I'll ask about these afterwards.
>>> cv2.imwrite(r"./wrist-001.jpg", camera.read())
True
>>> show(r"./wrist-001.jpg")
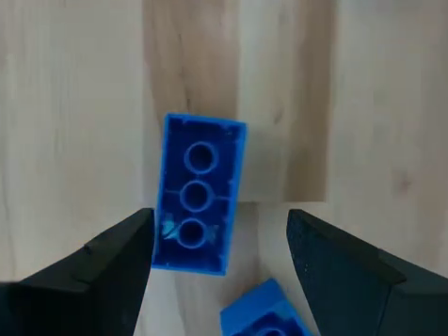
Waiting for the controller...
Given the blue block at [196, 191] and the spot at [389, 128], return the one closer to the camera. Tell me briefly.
The blue block at [196, 191] is closer.

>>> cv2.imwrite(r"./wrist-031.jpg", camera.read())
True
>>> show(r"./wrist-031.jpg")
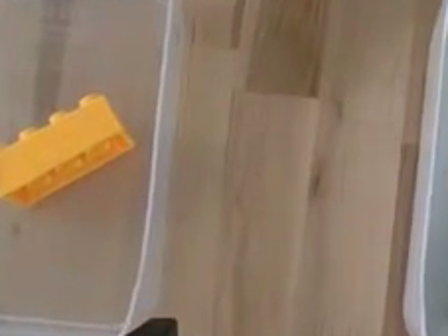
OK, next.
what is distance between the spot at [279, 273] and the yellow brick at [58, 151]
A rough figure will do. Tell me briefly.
Just about 12 cm.

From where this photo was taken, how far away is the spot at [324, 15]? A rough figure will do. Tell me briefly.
Approximately 34 cm.

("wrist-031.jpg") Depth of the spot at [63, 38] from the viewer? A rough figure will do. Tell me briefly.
About 35 cm from the camera.

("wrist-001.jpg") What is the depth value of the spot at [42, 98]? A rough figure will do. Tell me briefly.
Its depth is about 13 cm.

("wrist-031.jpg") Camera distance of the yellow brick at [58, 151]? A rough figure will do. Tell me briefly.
Close to 30 cm.

